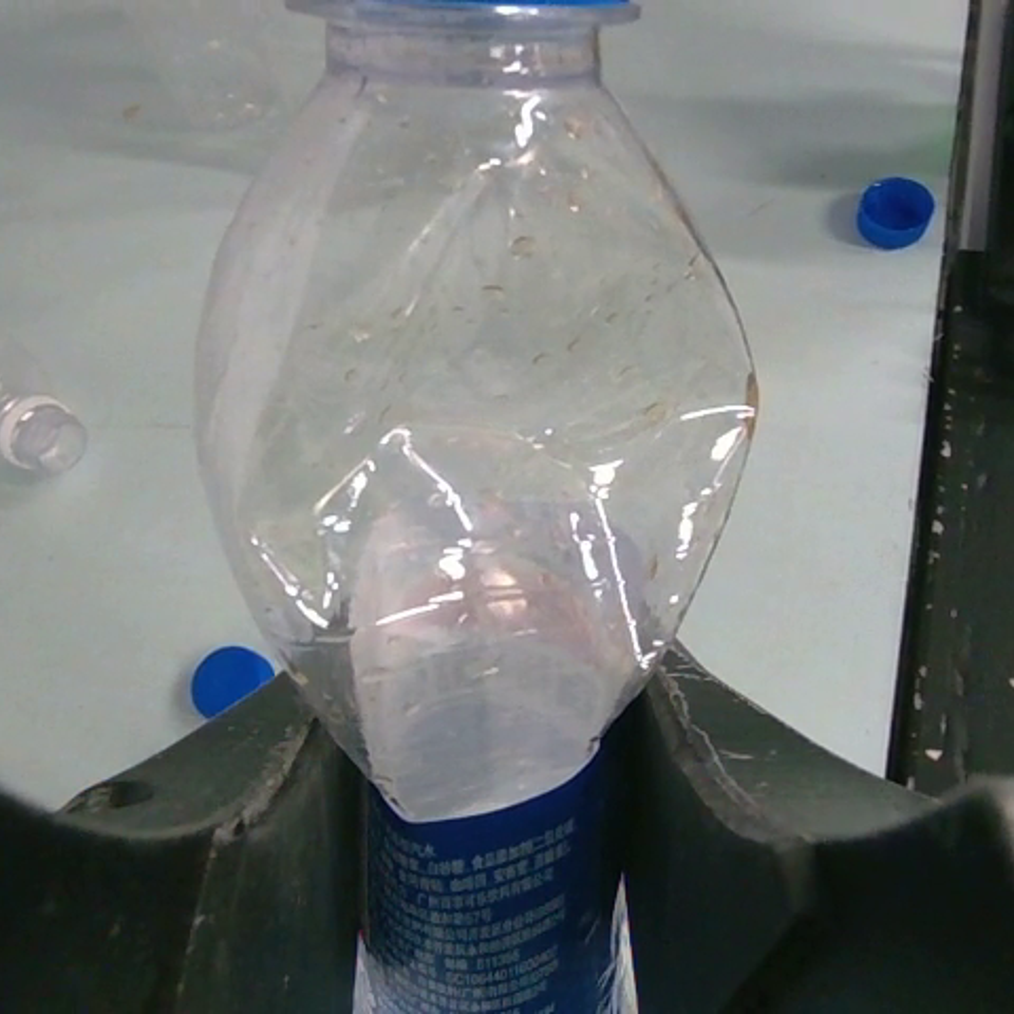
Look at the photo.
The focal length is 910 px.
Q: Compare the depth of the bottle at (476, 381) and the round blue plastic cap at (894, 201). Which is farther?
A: The round blue plastic cap
